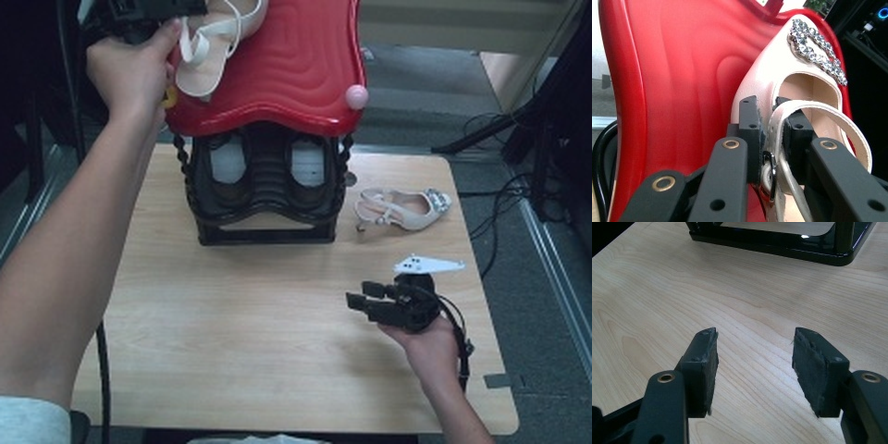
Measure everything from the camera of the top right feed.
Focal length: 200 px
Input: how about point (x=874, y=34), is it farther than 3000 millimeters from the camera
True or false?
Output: false
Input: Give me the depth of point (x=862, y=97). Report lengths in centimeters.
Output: 117.2 centimeters
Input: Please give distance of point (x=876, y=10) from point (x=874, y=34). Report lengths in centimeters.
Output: 12.6 centimeters
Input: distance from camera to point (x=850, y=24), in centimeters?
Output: 117.4 centimeters
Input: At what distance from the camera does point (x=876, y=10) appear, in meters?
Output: 1.083 meters
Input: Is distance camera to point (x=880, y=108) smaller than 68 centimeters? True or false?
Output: false
